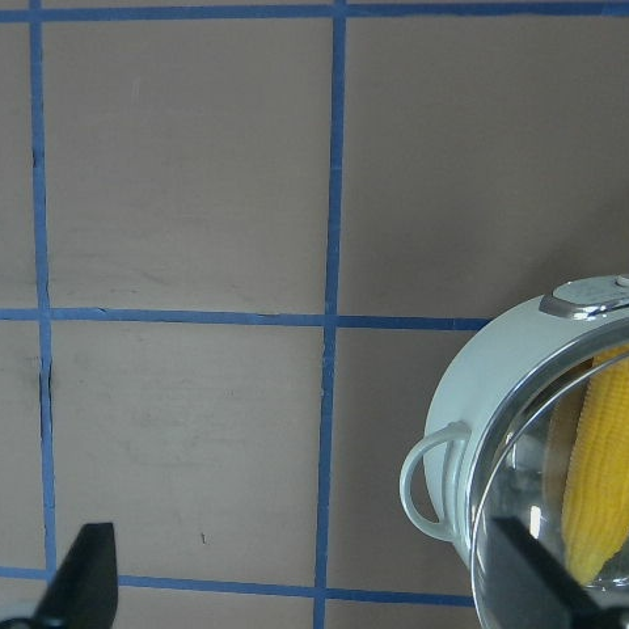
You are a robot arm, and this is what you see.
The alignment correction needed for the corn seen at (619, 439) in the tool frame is 230 mm to the right and 48 mm down.
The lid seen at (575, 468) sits 341 mm from the gripper's fingertips.
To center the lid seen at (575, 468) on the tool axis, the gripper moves 215 mm to the right and 75 mm down.
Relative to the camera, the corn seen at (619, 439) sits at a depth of 395 mm.
